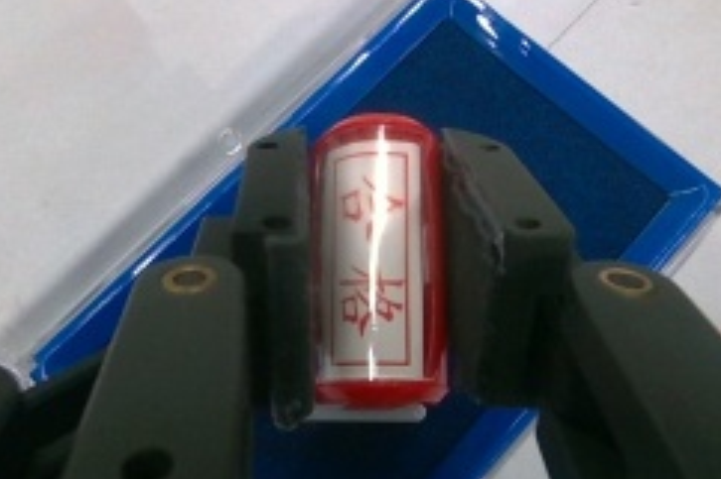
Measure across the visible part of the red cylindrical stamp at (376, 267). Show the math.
Real size ≈ 5.1 cm
Endpoints: (376, 114), (376, 420)
Size in pixels = 420 - 114 = 306 px
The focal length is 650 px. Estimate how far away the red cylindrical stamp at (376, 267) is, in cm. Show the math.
Distance from the camera = focal length * real size / size in pixels = 650 * 5.1 / 306 = 10.8 cm
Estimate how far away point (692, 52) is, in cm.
16.7
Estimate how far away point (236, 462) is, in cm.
5.6
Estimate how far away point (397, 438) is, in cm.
13.0
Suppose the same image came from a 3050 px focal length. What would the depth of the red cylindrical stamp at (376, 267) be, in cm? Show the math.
Distance from the camera = focal length * real size / size in pixels = 3050 * 5.1 / 306 = 50.8 cm
